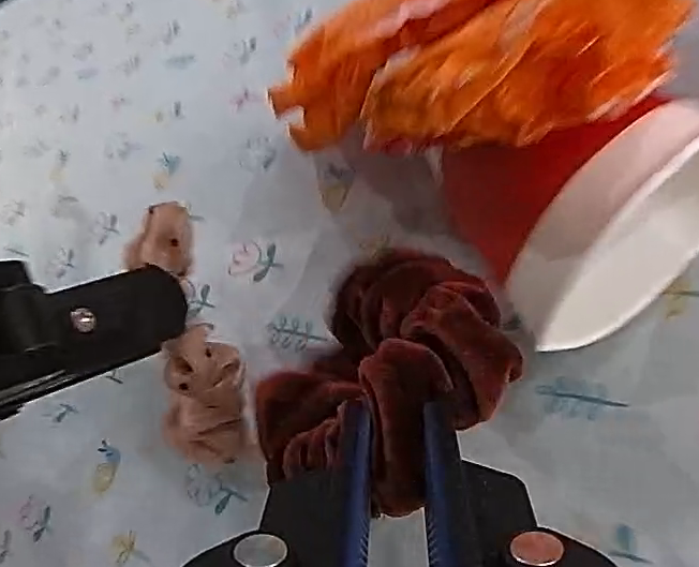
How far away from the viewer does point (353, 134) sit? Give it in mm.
It's roughly 250 millimeters from the lens.
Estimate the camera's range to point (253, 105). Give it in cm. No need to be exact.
Close to 29 centimeters.
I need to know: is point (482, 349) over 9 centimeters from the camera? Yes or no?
yes
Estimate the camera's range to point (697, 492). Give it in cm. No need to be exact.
Depth: 14 centimeters.
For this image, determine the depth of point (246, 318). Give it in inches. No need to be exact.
The camera is 9 inches from point (246, 318).
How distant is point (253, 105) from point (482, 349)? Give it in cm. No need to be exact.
Close to 20 centimeters.
